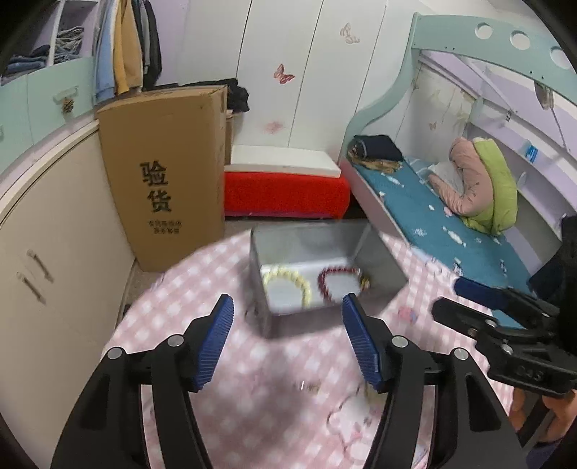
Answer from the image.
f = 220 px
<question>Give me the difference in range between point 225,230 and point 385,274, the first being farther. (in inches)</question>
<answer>42.7 in</answer>
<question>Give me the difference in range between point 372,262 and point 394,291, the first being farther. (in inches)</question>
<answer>2.5 in</answer>
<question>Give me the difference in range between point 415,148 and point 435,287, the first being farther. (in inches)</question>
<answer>48.8 in</answer>
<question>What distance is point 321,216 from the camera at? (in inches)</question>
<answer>57.4 in</answer>
